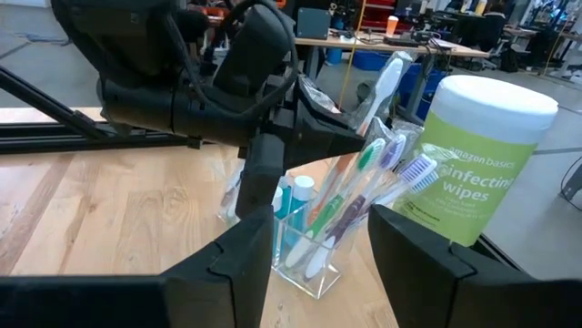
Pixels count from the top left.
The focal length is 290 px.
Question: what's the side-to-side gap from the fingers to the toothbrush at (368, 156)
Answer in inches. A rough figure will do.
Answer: 2in right

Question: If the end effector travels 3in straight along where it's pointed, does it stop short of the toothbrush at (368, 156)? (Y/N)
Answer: Y

